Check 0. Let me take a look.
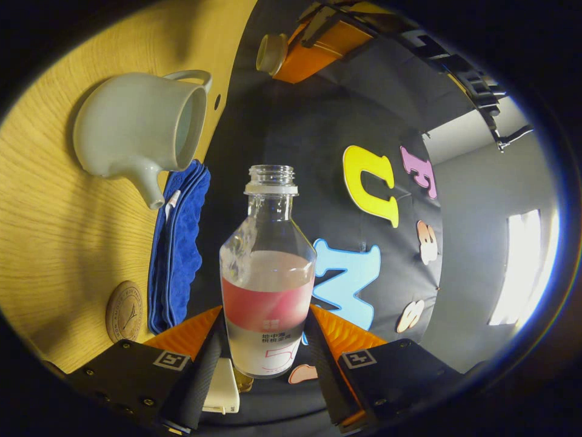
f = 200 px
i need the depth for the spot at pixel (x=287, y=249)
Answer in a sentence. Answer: Measured from the camera, the spot at pixel (x=287, y=249) is 9.3 centimetres away.
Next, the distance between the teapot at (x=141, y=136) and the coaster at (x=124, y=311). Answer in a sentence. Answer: Going straight from the teapot at (x=141, y=136) to the coaster at (x=124, y=311) covers 16.8 centimetres.
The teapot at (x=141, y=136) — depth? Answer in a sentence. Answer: By my estimate, the teapot at (x=141, y=136) is 6.2 centimetres from the camera.
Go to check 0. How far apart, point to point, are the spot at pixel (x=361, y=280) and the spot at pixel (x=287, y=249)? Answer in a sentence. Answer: From the spot at pixel (x=361, y=280) to the spot at pixel (x=287, y=249) it is 60.3 centimetres.
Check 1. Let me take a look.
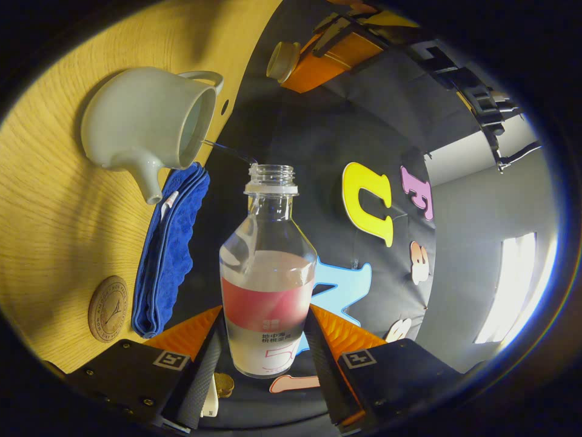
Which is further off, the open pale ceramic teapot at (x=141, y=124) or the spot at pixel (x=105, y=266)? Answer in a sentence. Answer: Between the spot at pixel (x=105, y=266) and the open pale ceramic teapot at (x=141, y=124), the one that lies farther from the camera is the spot at pixel (x=105, y=266).
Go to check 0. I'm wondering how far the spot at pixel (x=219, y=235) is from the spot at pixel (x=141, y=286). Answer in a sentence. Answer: Taking depth into account, the spot at pixel (x=141, y=286) and the spot at pixel (x=219, y=235) are 30.3 centimetres apart.
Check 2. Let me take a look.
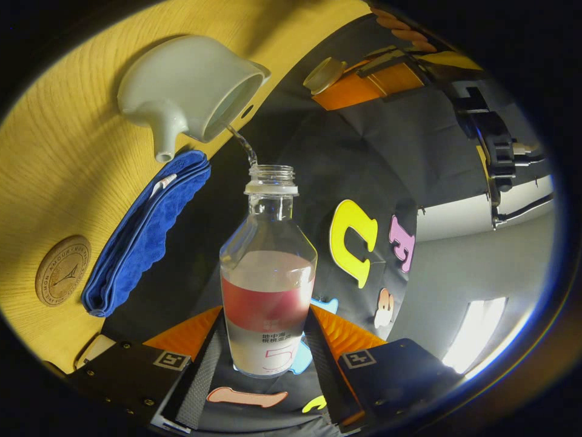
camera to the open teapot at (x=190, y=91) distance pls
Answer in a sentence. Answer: The camera is separated from the open teapot at (x=190, y=91) by 6.5 centimetres.
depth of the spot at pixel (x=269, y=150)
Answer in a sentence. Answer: The spot at pixel (x=269, y=150) lies at roughly 55.3 centimetres from the camera.
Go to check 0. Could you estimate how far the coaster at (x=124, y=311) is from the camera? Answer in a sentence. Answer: By my estimate, the coaster at (x=124, y=311) is 10.9 centimetres from the camera.
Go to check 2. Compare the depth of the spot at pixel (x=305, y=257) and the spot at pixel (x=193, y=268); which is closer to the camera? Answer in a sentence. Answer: Between the spot at pixel (x=305, y=257) and the spot at pixel (x=193, y=268), the one that comes first in depth is the spot at pixel (x=305, y=257).
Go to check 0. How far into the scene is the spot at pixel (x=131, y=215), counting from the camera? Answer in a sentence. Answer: The distance from the camera to the spot at pixel (x=131, y=215) is 14.7 centimetres.
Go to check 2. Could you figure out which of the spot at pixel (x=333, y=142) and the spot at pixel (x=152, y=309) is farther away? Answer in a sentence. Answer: Out of the spot at pixel (x=333, y=142) and the spot at pixel (x=152, y=309), the one further from the camera is the spot at pixel (x=333, y=142).
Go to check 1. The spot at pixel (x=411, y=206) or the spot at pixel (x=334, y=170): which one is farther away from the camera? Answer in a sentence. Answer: Measured from the camera, the farther of the spot at pixel (x=411, y=206) and the spot at pixel (x=334, y=170) is the spot at pixel (x=411, y=206).
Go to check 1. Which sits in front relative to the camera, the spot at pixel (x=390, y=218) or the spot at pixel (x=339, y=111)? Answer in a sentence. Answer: For the spot at pixel (x=390, y=218) versus the spot at pixel (x=339, y=111), closer to the camera is the spot at pixel (x=339, y=111).
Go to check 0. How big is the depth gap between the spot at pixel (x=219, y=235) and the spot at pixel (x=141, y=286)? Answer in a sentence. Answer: Compared with the spot at pixel (x=141, y=286), the spot at pixel (x=219, y=235) is farther from the lens by 30.0 centimetres.
